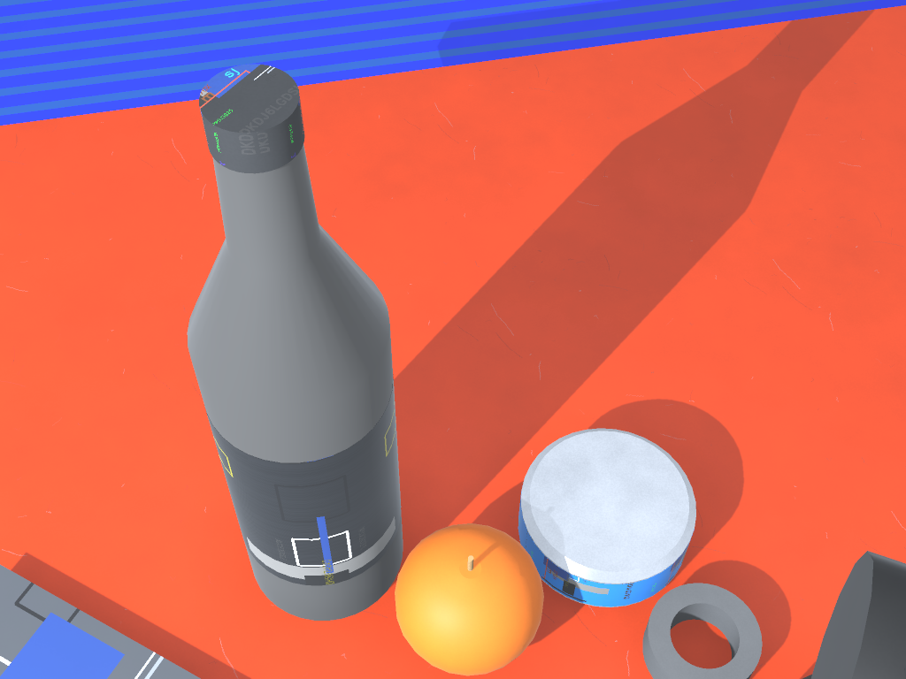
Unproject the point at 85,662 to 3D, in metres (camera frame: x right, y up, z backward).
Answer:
(-0.170, -0.150, -0.558)

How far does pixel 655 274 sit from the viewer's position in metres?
0.711

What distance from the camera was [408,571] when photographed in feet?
1.780

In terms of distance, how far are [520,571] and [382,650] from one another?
0.086 m

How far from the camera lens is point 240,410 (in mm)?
437

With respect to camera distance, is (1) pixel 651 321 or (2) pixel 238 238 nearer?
(2) pixel 238 238

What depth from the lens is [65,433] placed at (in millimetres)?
644

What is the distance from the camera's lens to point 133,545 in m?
0.605

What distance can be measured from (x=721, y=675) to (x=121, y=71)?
1793 millimetres

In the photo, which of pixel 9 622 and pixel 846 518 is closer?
pixel 9 622

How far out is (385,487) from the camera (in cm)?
51.7

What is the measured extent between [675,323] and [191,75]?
1.567 m

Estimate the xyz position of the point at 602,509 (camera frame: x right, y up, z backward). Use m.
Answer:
(0.072, -0.082, -0.579)

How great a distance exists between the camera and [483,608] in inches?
20.61

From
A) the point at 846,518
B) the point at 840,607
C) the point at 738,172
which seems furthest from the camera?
the point at 738,172

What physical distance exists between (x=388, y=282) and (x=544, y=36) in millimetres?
1536

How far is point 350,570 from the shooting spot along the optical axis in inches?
21.49
